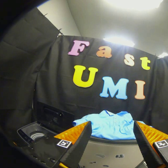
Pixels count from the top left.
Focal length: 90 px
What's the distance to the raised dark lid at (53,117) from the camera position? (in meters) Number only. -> 0.568
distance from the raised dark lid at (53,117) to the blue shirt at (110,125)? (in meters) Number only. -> 0.413
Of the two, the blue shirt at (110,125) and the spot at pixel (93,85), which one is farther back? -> spot at pixel (93,85)
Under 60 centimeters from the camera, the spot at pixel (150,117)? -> No
